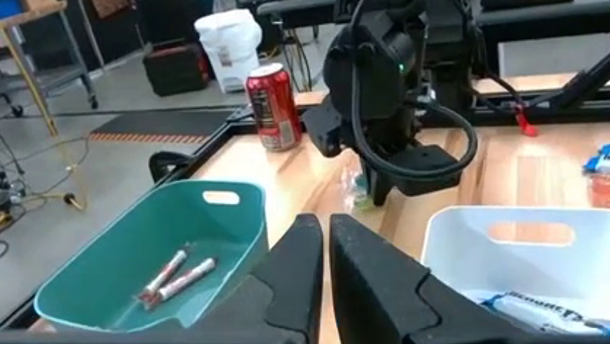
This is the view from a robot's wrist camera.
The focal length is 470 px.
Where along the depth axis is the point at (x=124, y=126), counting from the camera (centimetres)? 379.5cm
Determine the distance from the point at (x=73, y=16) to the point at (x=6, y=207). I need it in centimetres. 270.5cm
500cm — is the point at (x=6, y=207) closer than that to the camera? Yes
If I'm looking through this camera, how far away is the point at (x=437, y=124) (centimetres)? 67.5cm
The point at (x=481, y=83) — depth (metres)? 0.762m
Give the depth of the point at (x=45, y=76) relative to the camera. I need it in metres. 4.320m
